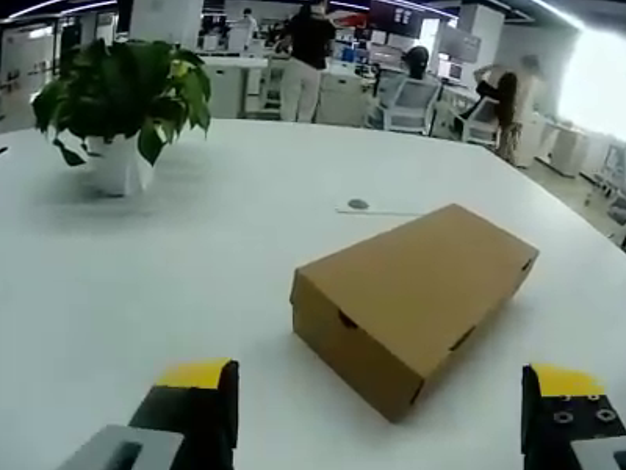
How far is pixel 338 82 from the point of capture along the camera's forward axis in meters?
2.853

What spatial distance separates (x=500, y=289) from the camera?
30.7 cm

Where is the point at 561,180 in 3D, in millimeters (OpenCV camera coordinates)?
(3077, -655, 3238)

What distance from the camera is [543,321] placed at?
38.5cm

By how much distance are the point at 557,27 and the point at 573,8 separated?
1.839 ft

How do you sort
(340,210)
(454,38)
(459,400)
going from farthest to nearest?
(454,38), (340,210), (459,400)

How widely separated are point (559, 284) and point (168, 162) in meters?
0.865

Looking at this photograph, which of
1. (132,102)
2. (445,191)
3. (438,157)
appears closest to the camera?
(132,102)

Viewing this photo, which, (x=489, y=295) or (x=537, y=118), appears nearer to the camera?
(x=489, y=295)

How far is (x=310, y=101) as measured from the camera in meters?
2.757

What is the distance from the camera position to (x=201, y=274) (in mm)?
428

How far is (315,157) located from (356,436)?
0.692m

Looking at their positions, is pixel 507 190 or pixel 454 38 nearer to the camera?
pixel 507 190

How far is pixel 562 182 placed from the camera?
126.33 inches

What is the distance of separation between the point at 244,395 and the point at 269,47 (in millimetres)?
5594

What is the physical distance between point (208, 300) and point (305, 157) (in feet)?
1.730

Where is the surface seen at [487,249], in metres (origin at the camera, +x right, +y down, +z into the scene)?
(0.217, 0.021, 0.372)

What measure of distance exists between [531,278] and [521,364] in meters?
0.214

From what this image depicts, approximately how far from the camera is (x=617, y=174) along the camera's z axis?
260.1 cm

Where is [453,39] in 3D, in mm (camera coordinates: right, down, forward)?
(1450, -2151, 2916)

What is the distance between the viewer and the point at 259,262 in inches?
18.30

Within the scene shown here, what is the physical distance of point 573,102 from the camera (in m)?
3.365

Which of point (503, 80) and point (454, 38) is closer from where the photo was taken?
point (503, 80)
